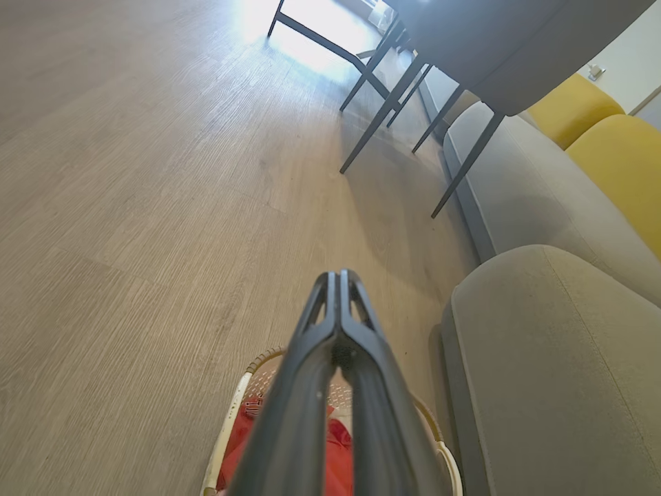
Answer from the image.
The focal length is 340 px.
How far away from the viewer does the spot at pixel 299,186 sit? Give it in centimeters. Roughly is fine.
Roughly 96cm

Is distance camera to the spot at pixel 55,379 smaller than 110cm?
Yes

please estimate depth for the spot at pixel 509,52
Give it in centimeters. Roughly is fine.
Roughly 81cm

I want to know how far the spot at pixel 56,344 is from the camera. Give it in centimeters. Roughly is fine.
Roughly 46cm

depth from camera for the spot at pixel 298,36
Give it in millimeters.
Roughly 1842mm

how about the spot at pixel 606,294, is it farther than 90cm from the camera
No

